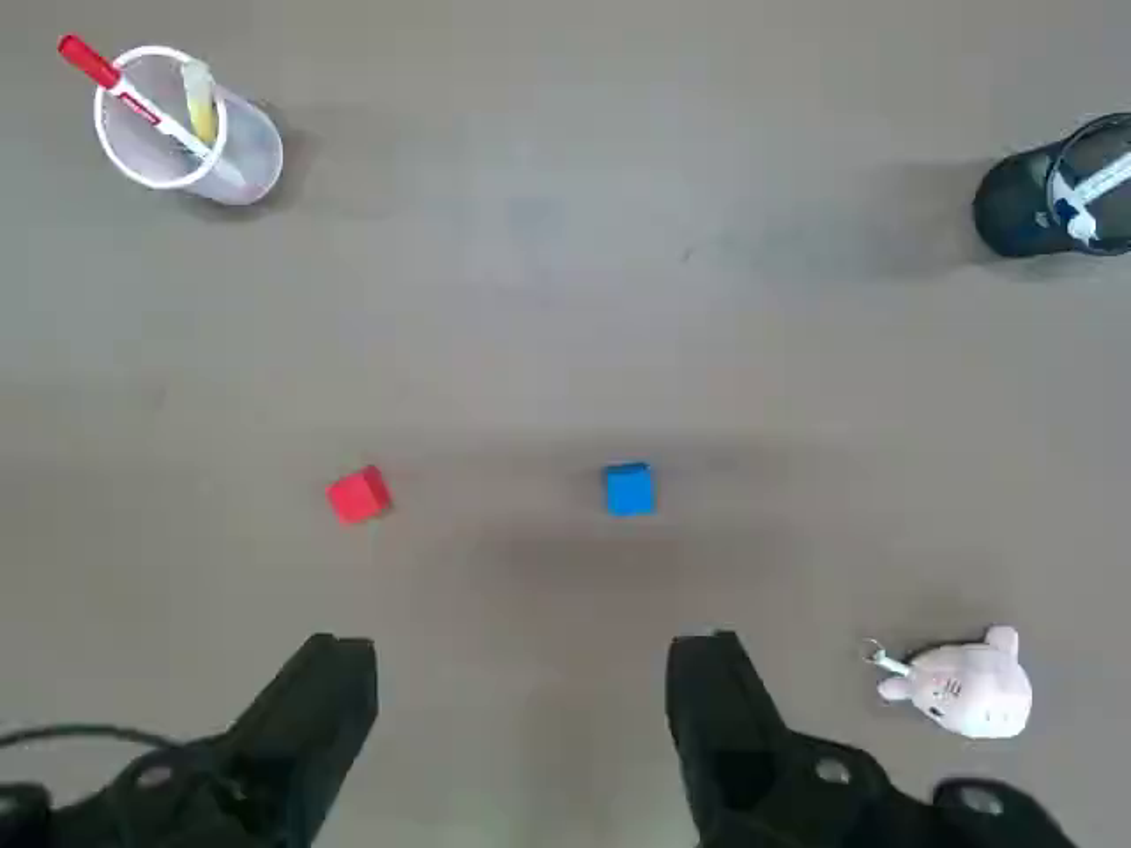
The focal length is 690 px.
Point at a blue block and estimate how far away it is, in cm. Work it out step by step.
Position in the image: (628, 488)
Opposite edges: (627, 463), (633, 515)
Size in pixels = √((633 − 627)² + (515 − 463)²) = 52 px
True size ≈ 4.3 cm
Depth = focal length × true size / size in pixels = 690 × 4.3 / 52 = 57.1 cm
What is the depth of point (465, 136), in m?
0.544
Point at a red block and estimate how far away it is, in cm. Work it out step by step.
Position in the image: (357, 495)
Opposite edges: (332, 510), (386, 483)
Size in pixels = √((386 − 332)² + (510 − 483)²) = 60 px
True size ≈ 4.8 cm
Depth = focal length × true size / size in pixels = 690 × 4.8 / 60 = 55.2 cm
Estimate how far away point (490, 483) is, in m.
0.589
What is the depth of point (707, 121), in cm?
53.9
